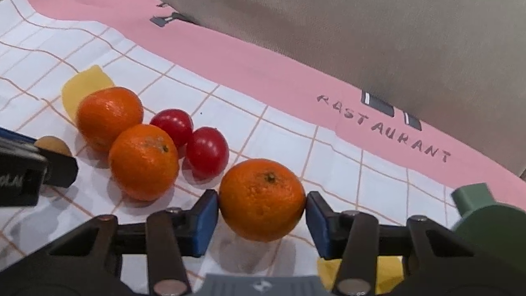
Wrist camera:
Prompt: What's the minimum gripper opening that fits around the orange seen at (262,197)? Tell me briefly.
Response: About 38mm.

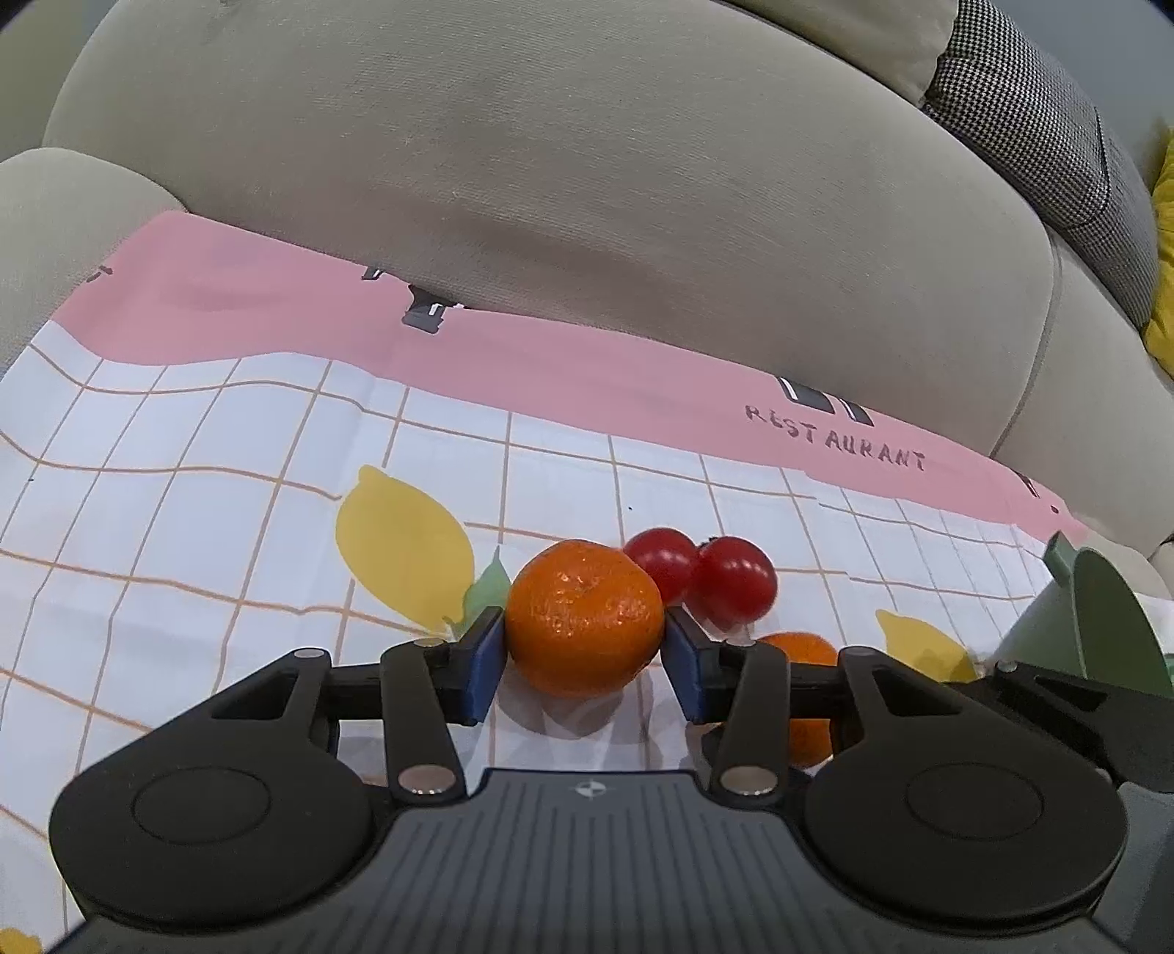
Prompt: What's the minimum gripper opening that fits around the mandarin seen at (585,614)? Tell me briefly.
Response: About 40mm.

